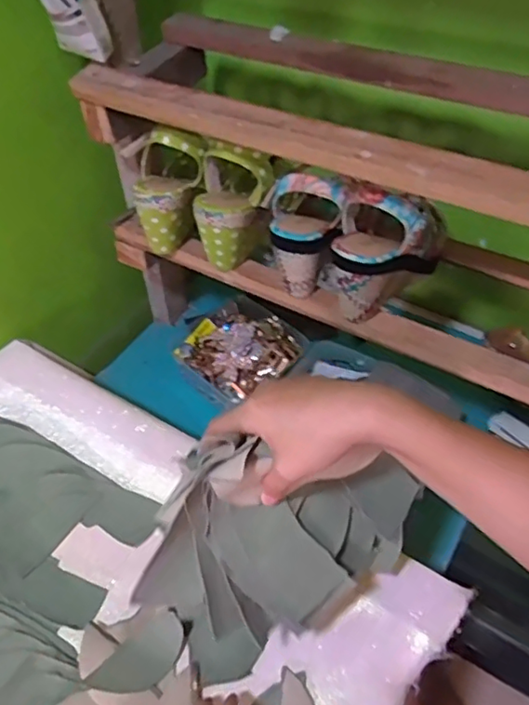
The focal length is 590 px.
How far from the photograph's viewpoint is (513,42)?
695mm

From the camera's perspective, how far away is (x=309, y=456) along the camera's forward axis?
1.251 ft

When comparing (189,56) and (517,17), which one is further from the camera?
(517,17)

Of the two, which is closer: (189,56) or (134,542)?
(134,542)

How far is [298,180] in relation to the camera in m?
0.585

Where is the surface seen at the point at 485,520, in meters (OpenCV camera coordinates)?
(0.135, 0.103, 0.368)

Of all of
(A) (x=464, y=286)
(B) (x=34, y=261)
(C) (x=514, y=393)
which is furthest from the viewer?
(A) (x=464, y=286)

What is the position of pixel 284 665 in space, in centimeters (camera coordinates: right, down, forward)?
(1.8, 28.0, 52.9)

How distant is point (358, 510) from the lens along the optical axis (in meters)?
0.474

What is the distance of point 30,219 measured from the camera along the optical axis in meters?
0.754

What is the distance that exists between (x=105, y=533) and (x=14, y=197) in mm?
424

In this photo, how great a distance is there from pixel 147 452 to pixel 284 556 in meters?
0.265

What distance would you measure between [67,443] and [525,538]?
50.3cm

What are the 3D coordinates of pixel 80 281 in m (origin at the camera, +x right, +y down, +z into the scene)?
(-0.277, -0.107, 0.871)

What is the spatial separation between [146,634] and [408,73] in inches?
23.59

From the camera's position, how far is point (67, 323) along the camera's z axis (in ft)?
2.889

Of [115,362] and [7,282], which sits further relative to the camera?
[115,362]

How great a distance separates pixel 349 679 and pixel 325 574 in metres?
0.131

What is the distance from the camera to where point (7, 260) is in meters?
0.753

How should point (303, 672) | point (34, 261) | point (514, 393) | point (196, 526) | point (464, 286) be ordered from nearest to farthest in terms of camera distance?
point (196, 526) → point (303, 672) → point (514, 393) → point (34, 261) → point (464, 286)

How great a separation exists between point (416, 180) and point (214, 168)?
10.63 inches

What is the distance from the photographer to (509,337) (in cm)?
91.0

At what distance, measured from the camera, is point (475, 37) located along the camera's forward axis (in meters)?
0.718
